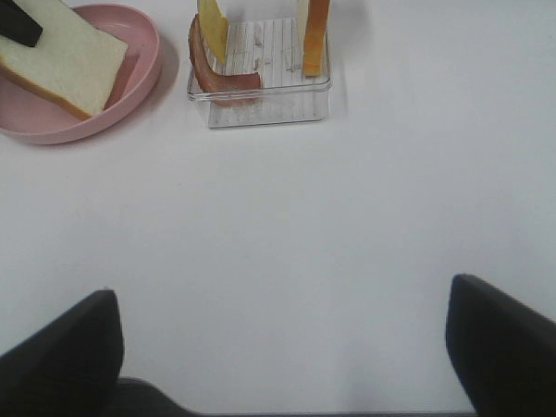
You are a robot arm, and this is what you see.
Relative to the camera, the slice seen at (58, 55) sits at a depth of 452 mm.
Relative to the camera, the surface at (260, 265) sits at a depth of 369 mm.
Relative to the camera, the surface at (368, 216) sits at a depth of 381 mm.
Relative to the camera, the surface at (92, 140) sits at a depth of 469 mm.
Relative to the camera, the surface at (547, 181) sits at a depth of 380 mm.
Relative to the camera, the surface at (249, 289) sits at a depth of 359 mm.
